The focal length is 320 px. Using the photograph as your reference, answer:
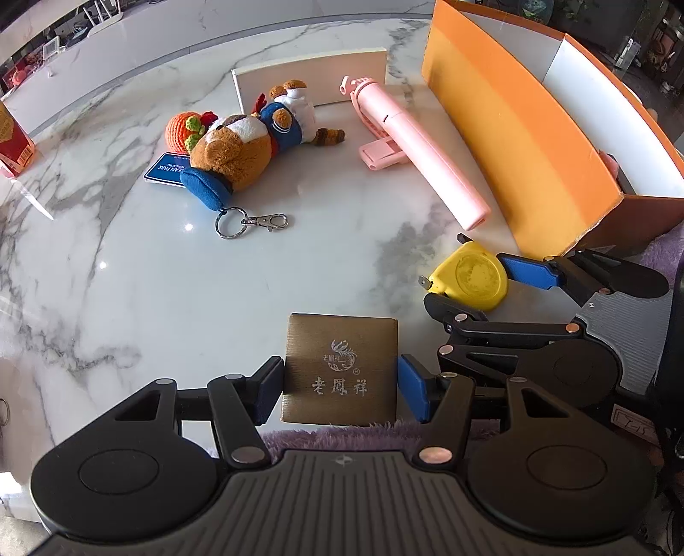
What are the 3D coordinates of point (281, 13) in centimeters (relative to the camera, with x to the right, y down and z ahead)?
(-29.8, -133.6, 112.3)

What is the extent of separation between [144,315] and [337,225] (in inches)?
6.43

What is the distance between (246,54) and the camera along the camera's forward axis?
0.347 meters

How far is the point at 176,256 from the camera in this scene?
0.734 ft

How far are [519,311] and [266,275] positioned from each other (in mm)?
190

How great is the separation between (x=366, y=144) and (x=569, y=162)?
0.167 metres

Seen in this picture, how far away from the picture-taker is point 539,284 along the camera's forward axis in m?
0.182

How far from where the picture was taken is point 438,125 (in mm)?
291

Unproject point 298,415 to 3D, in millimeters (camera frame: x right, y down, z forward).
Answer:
(-21, 61, 140)

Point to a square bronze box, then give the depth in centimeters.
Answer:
(339, 368), 14.6 centimeters

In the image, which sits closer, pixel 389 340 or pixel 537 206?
pixel 389 340

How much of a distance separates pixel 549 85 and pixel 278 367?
0.501 m

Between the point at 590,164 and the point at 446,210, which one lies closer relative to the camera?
the point at 590,164

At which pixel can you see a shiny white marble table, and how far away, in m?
[179, 278], 0.217 m

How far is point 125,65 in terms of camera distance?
3.269 feet

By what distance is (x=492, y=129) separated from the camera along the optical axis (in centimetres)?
22.9

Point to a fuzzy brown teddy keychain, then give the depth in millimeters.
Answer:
[239, 145], 200 millimeters

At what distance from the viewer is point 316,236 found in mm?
233

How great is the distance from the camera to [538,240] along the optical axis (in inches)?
8.34

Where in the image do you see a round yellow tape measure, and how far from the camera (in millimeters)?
(475, 273), 204 millimeters

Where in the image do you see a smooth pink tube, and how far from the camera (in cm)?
(414, 145), 23.2 cm

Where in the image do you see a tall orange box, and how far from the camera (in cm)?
(522, 141), 19.8 cm

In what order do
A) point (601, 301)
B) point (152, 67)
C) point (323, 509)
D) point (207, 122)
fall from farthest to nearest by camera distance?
1. point (152, 67)
2. point (207, 122)
3. point (601, 301)
4. point (323, 509)
